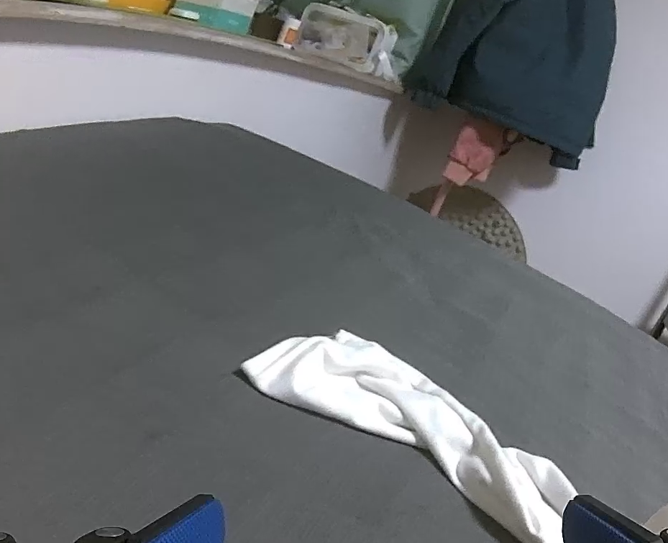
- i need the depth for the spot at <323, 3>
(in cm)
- 137.3 centimetres
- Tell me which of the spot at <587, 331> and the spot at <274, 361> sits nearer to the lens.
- the spot at <274, 361>
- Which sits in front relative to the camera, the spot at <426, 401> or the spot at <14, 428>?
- the spot at <14, 428>
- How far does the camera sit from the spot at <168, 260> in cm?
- 39.3 centimetres
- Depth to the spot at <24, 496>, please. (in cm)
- 17.6 centimetres
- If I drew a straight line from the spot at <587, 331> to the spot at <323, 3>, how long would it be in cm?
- 117.0 centimetres
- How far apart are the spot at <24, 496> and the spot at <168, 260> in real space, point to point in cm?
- 23.6 centimetres
